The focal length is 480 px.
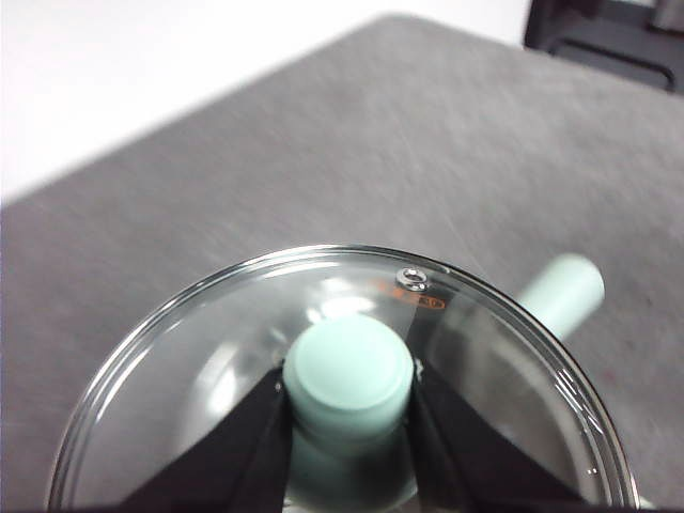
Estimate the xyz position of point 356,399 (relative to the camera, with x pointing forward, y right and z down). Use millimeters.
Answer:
(99, 1, 29)

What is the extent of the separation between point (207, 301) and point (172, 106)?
488mm

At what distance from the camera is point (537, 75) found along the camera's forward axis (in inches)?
27.10

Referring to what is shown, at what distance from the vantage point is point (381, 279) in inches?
7.34

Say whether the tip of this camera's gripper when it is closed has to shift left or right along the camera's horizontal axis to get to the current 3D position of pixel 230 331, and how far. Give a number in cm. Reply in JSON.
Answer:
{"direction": "left", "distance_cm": 4.4}

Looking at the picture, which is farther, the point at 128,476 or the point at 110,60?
the point at 110,60

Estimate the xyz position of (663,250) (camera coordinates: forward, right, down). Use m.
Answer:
(0.448, 0.287, -0.006)

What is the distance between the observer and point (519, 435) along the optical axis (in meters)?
0.156

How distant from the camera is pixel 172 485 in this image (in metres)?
0.072

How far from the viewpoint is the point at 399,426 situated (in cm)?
10.6

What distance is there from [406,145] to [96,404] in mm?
474

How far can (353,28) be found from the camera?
2.591 ft

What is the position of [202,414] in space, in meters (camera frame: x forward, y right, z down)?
(0.163, -0.049, 0.053)

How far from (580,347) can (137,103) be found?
51.5 centimetres

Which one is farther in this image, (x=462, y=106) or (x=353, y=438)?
(x=462, y=106)

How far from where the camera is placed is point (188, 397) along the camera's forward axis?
0.537 ft

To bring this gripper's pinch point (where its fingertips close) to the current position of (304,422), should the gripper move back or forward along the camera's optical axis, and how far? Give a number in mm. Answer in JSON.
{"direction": "back", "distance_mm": 20}

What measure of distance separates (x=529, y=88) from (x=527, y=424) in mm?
609

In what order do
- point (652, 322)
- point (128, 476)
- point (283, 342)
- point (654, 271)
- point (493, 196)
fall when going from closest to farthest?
point (128, 476) < point (283, 342) < point (652, 322) < point (654, 271) < point (493, 196)

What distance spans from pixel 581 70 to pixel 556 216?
342 mm

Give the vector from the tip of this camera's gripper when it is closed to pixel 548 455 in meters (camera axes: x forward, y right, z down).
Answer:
(0.028, 0.060, 0.032)

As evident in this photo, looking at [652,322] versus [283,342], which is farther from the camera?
[652,322]

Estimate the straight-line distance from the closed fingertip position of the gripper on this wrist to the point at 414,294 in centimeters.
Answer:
6.7

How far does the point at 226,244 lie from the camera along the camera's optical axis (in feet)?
1.478

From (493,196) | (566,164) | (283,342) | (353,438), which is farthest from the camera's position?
(566,164)

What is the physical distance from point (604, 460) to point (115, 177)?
511 millimetres

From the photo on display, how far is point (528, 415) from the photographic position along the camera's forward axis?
159mm
